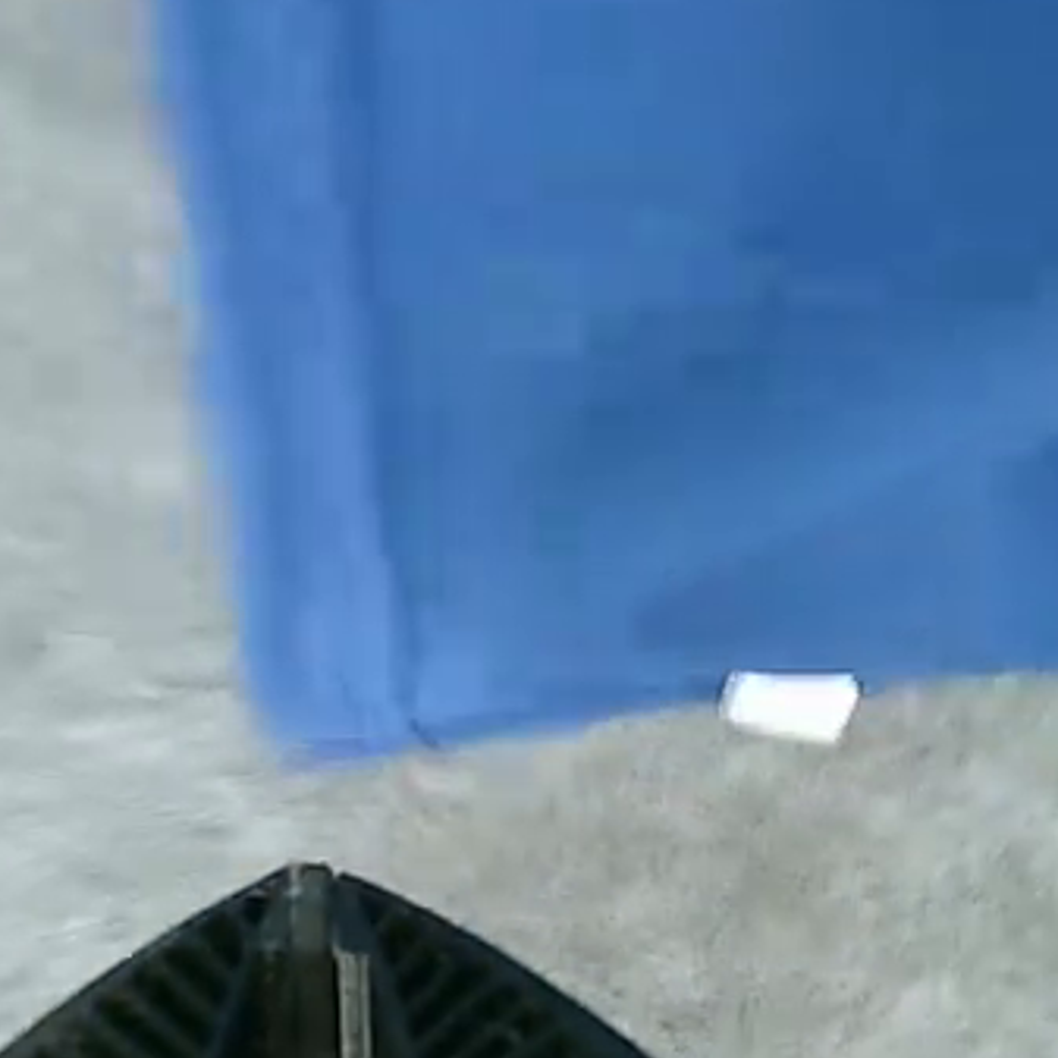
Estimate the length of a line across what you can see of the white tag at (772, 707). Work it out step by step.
True size ~ 1.8 cm
Opposite edges: (717, 707), (855, 707)
Apparent size = 855 - 717 = 138 px
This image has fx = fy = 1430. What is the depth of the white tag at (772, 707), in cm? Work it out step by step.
Depth = focal length * true size / apparent size = 1430 * 1.8 / 138 = 18.7 cm
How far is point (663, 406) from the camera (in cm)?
16.1
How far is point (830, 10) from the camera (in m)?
0.143
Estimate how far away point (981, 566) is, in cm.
17.4
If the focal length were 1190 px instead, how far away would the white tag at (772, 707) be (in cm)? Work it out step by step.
Depth = focal length * true size / apparent size = 1190 * 1.8 / 138 = 15.5 cm
